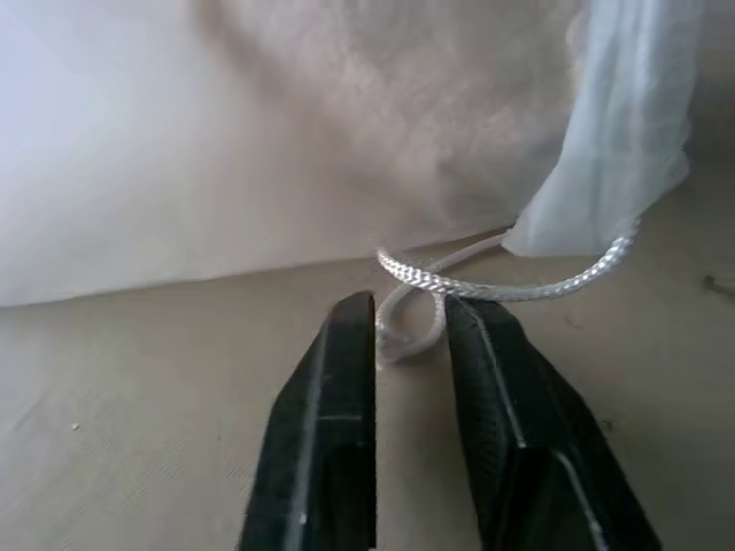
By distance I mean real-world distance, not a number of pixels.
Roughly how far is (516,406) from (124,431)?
0.303 ft

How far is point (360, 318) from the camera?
3.17 inches

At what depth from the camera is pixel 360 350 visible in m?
0.073

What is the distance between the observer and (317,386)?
2.66 inches

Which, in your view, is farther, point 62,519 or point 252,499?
point 62,519

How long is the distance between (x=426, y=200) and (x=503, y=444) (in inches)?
2.35

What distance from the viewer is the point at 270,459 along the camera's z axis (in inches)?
2.39

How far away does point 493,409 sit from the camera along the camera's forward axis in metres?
0.065

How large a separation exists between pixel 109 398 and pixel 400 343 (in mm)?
75

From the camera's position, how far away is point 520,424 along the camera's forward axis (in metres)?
0.060

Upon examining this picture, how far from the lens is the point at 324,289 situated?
11.8 cm

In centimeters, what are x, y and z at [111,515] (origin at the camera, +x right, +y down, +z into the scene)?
(-5.4, 5.1, 9.5)

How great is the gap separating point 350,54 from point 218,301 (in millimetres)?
73

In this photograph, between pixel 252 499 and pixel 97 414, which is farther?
pixel 97 414

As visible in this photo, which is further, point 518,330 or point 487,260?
point 487,260

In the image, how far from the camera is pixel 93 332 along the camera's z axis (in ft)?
0.412

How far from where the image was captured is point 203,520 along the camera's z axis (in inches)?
3.61

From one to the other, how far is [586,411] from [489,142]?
5.3cm

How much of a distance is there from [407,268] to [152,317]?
0.237 feet

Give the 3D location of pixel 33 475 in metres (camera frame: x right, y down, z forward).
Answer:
(-0.077, 0.046, 0.103)

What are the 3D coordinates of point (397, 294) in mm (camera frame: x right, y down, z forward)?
(7, 4, 109)
